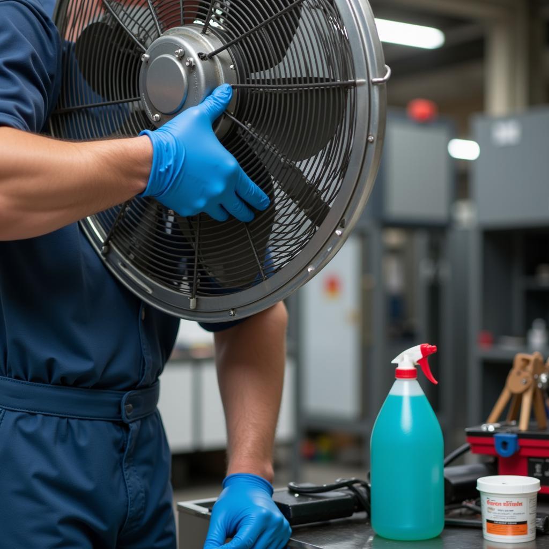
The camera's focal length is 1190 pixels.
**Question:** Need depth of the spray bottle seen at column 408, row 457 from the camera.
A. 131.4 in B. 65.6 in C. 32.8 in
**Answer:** B. 65.6 in

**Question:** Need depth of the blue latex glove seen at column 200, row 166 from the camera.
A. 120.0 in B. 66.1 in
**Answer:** B. 66.1 in

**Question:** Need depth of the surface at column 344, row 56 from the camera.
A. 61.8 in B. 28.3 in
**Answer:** A. 61.8 in

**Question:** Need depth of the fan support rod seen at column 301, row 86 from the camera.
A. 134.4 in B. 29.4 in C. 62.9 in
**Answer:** C. 62.9 in

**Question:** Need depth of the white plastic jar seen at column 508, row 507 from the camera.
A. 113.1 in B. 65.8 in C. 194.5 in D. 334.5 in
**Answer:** B. 65.8 in

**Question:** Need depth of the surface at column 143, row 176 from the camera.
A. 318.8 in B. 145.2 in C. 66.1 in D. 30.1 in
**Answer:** C. 66.1 in

